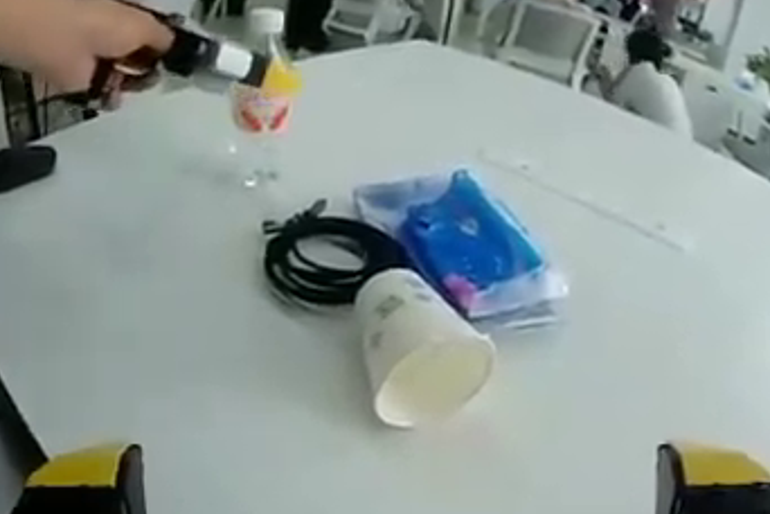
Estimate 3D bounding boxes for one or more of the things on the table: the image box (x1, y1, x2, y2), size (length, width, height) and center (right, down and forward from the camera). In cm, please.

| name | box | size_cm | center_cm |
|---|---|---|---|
| white paper cup | [356, 271, 495, 428] | [7.8, 6.7, 6.6] | [1.8, 5.6, 28.4] |

